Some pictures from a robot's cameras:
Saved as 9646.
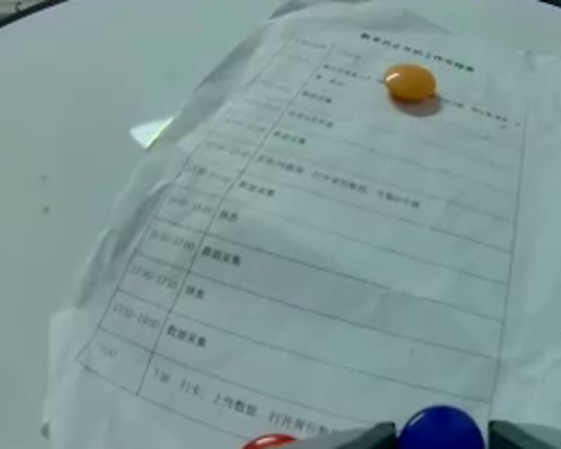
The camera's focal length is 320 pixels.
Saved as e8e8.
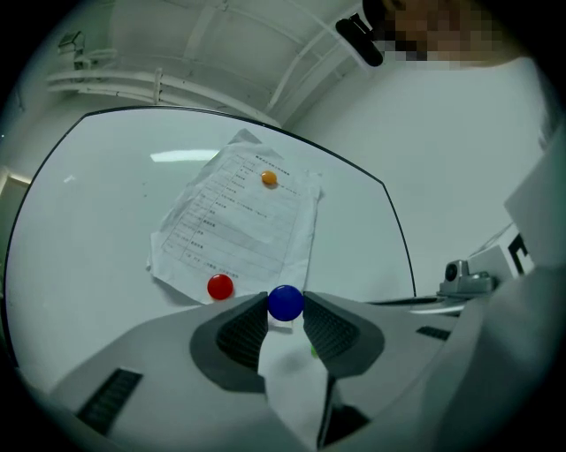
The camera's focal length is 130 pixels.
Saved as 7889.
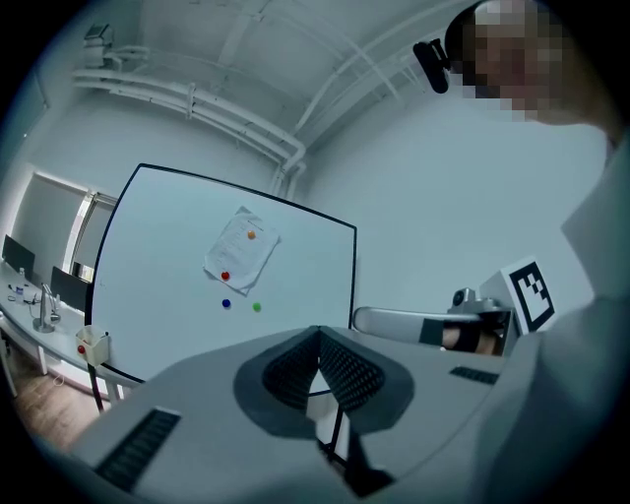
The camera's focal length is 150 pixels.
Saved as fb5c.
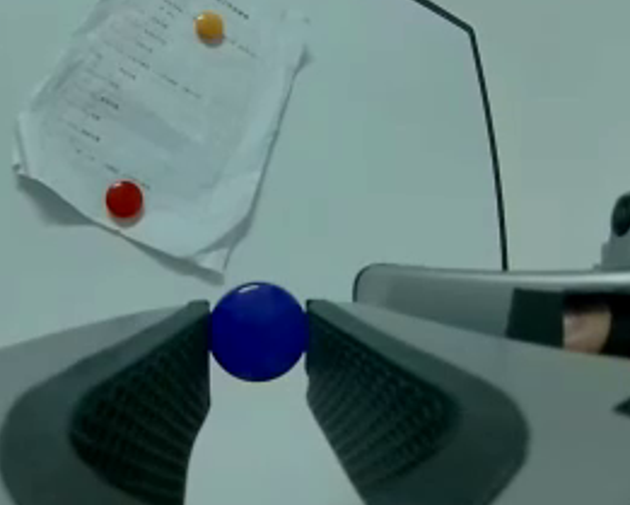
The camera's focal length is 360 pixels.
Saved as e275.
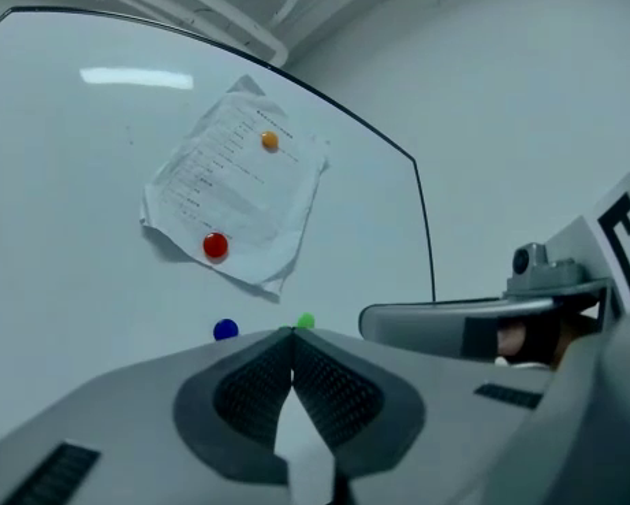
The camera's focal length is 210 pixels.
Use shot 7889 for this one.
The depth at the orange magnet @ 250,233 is 22.4 inches.
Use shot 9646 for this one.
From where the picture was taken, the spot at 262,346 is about 4.5 inches away.
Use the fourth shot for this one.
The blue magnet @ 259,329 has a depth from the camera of 5.0 inches.
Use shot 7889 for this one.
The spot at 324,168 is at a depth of 68.7 inches.
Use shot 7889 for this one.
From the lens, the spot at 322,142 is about 77.2 inches away.
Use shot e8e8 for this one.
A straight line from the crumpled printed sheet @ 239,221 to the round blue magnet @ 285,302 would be 4.9 inches long.
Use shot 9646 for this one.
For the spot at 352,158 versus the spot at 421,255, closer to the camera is the spot at 421,255.
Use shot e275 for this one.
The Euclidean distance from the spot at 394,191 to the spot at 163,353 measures 22.2 inches.
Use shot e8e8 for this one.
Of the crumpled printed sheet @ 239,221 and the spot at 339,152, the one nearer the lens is the crumpled printed sheet @ 239,221.
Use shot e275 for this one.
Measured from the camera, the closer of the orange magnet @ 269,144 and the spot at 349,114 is the orange magnet @ 269,144.
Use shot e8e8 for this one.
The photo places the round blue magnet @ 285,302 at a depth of 4.2 inches.
